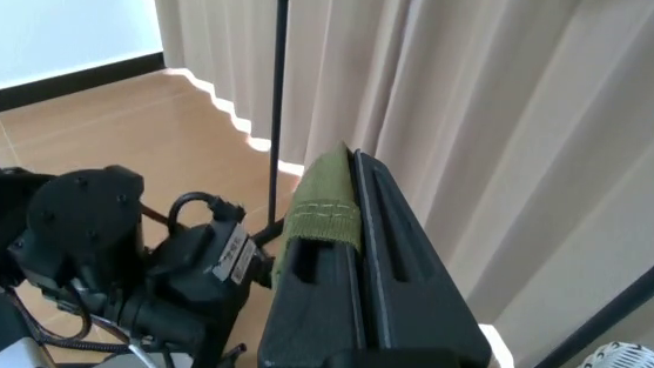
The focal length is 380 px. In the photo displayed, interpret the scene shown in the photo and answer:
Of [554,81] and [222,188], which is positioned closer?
[554,81]

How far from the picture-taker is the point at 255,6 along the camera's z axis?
1.022 meters

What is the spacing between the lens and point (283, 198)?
1278mm

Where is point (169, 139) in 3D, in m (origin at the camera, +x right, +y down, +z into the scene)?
(-0.597, -0.170, 1.437)

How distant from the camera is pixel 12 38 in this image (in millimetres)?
1377

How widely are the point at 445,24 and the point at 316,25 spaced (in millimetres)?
372

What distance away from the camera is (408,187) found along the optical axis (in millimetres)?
995

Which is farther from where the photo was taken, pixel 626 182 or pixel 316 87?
pixel 316 87

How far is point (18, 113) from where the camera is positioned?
1.500m

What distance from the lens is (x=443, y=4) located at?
669 mm

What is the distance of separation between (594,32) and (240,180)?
1.044 meters

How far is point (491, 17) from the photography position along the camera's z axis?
678mm

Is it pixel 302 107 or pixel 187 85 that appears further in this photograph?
pixel 187 85

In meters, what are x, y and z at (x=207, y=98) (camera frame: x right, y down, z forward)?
(-0.508, -0.365, 1.609)

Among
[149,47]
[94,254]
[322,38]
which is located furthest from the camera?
[149,47]

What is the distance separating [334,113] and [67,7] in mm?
1201

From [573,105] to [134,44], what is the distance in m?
1.699

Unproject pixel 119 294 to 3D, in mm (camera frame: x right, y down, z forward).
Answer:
(-142, 75, 257)

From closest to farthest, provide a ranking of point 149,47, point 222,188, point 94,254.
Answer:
point 94,254 < point 222,188 < point 149,47

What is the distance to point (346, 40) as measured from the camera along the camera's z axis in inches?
33.68

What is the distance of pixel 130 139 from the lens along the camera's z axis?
1.429 meters

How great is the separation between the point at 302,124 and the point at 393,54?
1.381 ft

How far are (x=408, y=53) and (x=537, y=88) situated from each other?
0.256m
